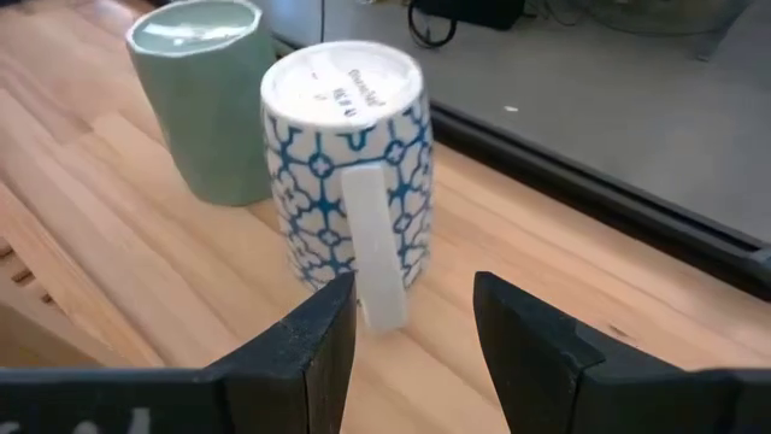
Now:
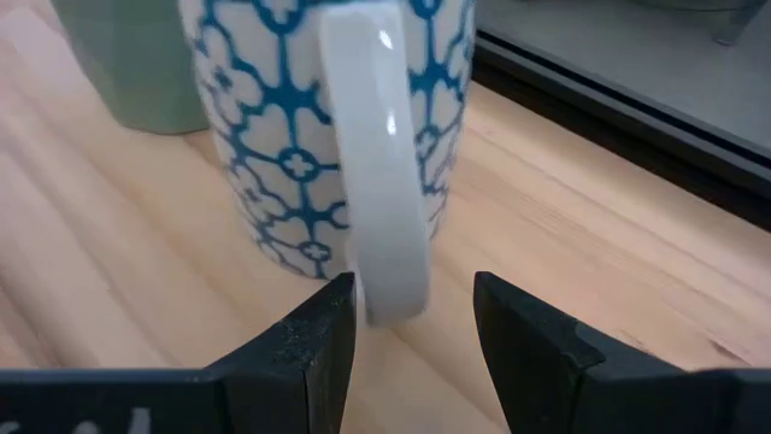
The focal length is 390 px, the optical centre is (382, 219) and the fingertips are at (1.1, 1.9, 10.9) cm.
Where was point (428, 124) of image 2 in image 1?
[403, 213]
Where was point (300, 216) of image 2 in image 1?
[329, 265]
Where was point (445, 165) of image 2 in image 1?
[419, 232]
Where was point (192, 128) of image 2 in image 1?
[251, 200]
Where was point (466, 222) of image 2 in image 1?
[451, 258]
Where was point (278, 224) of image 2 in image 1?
[316, 269]
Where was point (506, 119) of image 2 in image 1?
[485, 183]
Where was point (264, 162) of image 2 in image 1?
[309, 235]
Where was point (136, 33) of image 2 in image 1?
[222, 148]
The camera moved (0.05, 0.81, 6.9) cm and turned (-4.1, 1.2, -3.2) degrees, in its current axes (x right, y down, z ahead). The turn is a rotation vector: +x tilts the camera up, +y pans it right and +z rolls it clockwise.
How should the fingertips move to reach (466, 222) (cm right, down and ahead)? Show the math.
Same point in image 1: (451, 258)
Lens distortion: small
Corrected for the turn = (451, 258) rotated by (4.1, -1.2, 3.2) degrees = (441, 233)
Parallax in x = 441 - 466 = -25 px
Pixels from centre = 441 - 382 = 59 px
Depth = (focal length * move right - pixels from centre * move ahead) / parallax = (390 * 0.05 - 59 * 6.9) / (-25) = (19.5 - 407.1) / (-25) = -387.6 / (-25) = 15.5 cm
Right of the camera = (x - centre x) * depth / focal length = (466 - 382) * 15.5 / 390 = 3.3 cm
Down from the camera = (y - centre y) * depth / focal length = (222 - 219) * 15.5 / 390 = 0.1 cm
Offset = (right, down, depth) - fingertips = (3.3, 0.1, 15.5) - (1.1, 1.9, 10.9) = (2.2, -1.8, 4.6) cm
Between the fingers? no
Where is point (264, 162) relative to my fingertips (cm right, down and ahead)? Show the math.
Same point in image 1: (309, 235)
Lens distortion: small
Corrected for the turn = (309, 235) rotated by (4.1, -1.2, 3.2) degrees = (301, 203)
Parallax in y = 203 - 162 = 41 px
Pixels from centre = 203 - 219 = -16 px
Depth = (focal length * move down - pixels from centre * move ahead) / parallax = (390 * 0.81 - (-16) * 6.9) / 41 = (315.9 - (-110.4)) / 41 = 426.3 / 41 = 10.4 cm
Right of the camera = (x - centre x) * depth / focal length = (264 - 382) * 10.4 / 390 = -3.1 cm
Down from the camera = (y - centre y) * depth / focal length = (162 - 219) * 10.4 / 390 = -1.5 cm
Offset = (right, down, depth) - fingertips = (-3.1, -1.5, 10.4) - (1.1, 1.9, 10.9) = (-4.2, -3.4, -0.5) cm
Between the fingers? no
